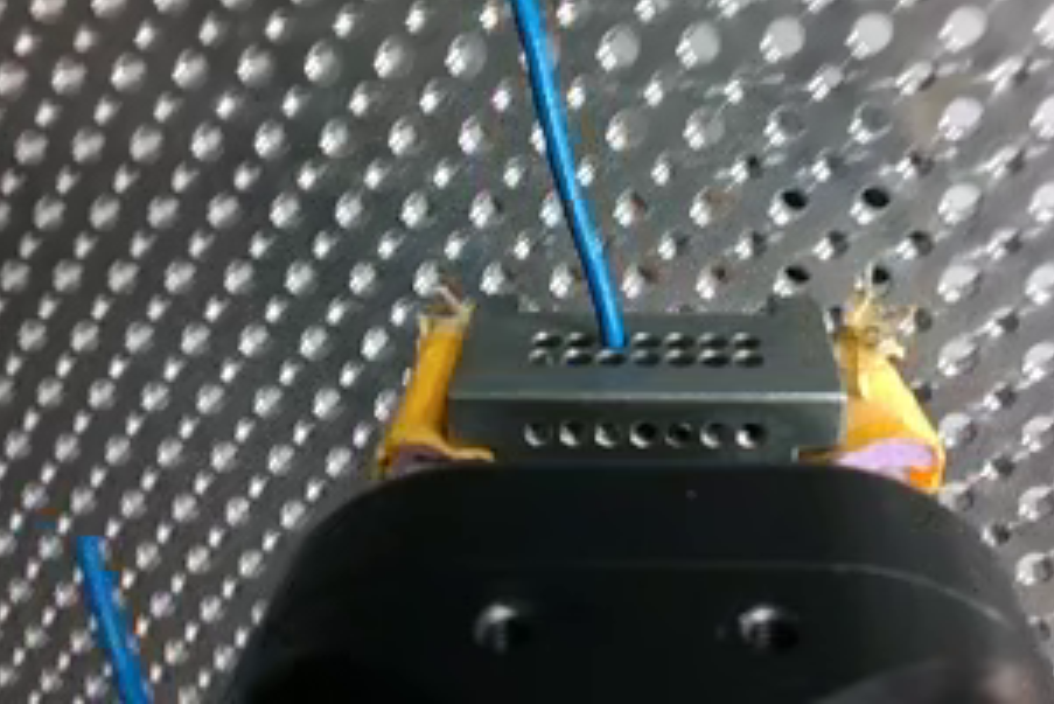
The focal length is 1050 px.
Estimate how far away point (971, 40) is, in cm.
23.1
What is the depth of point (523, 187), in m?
0.271
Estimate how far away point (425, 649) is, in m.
0.071
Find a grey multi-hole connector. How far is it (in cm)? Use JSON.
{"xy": [719, 390], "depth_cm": 12.1}
